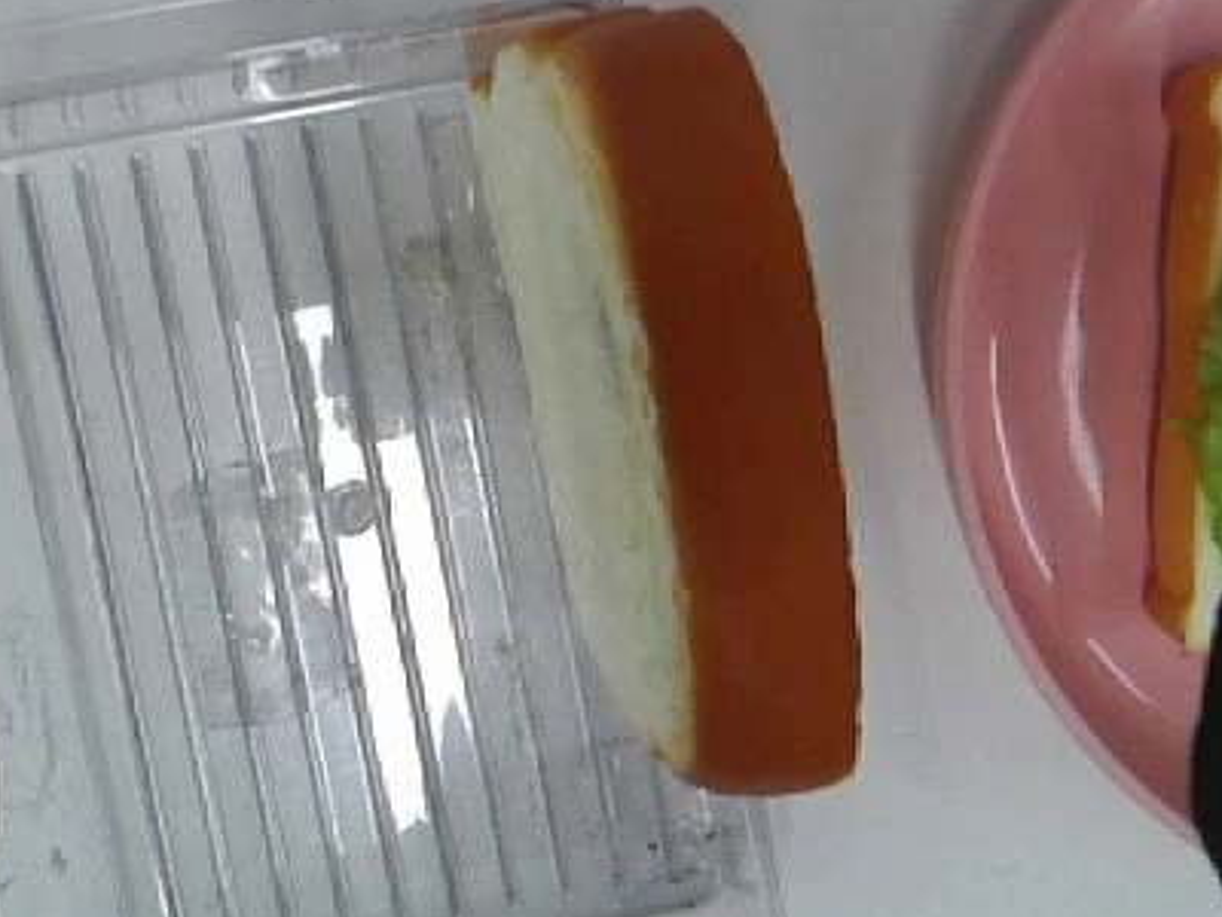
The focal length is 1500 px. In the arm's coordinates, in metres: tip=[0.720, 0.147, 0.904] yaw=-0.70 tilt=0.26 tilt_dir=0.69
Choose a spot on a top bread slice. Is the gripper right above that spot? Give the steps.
Top bread slice: pixel (661, 401)
Where the gripper would land: (536, 393)
Error right in the picture ≈ 0.009 m
Error up in the picture ≈ 0.018 m
Picture right, in the arm's axes = (cos(yaw), sin(yaw)) = (cos(-0.70), sin(-0.70)) = (0.765, -0.644)
Picture up, in the arm's axes = (-sin(yaw), cos(yaw)) = (0.644, 0.765)
Move = error right · picture right + error up · picture up = 0.009 · (0.765, -0.644) + 0.018 · (0.644, 0.765) = (0.018, 0.008) m
New position = tip + move = (0.720, 0.147) + (0.018, 0.008) = (0.738, 0.155) m
Distance to move = √(0.018² + 0.008²) = 0.01970 m
Lined up (within 0.02 m)? 0.01970 < 0.02, so yes
